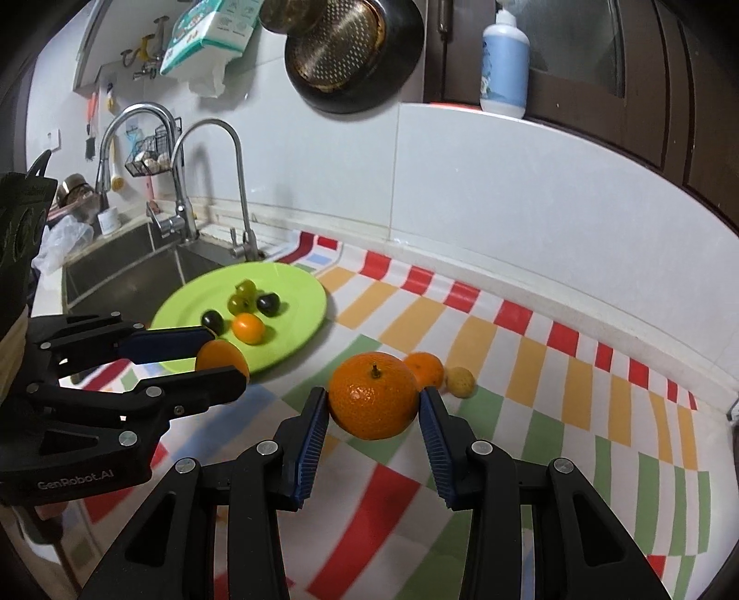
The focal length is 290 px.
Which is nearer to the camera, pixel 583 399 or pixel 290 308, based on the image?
pixel 583 399

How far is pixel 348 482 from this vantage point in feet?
0.583

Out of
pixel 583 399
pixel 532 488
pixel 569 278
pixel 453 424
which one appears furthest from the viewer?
pixel 569 278

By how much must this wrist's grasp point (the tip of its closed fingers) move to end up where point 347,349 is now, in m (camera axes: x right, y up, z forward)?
(-0.028, 0.005, 0.158)

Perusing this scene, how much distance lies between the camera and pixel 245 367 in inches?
5.62

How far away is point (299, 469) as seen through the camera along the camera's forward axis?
7.1 centimetres

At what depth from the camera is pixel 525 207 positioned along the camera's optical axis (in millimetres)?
288

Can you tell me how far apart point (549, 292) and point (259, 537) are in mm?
380

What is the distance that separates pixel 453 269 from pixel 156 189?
44.44 inches

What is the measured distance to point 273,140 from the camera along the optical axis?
41.7 centimetres

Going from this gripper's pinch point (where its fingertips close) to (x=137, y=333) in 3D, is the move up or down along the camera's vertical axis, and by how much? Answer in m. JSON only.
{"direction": "up", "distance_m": 0.028}

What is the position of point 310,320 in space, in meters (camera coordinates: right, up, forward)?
(-0.066, -0.003, 0.294)

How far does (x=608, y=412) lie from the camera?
0.715 ft

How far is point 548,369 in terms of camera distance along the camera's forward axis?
27.2cm

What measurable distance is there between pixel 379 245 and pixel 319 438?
348 millimetres

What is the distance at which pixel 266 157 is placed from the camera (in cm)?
44.6

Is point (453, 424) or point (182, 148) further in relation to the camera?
point (182, 148)

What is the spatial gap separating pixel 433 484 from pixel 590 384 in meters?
0.223

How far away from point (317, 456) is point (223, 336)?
0.244m

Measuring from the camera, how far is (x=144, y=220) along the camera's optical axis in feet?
2.454

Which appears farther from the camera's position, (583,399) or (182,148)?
(182,148)

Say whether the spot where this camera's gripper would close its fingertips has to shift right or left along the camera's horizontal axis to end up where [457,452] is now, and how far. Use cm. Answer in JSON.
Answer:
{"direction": "right", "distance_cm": 2.4}

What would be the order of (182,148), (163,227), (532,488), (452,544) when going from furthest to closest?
(182,148)
(163,227)
(452,544)
(532,488)

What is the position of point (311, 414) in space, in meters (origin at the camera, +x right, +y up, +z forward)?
(-0.023, -0.035, 0.098)

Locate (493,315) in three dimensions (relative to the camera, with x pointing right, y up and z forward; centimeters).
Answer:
(15.3, 0.3, 34.3)

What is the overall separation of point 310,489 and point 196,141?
0.802 m

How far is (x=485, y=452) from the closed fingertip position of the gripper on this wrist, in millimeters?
64
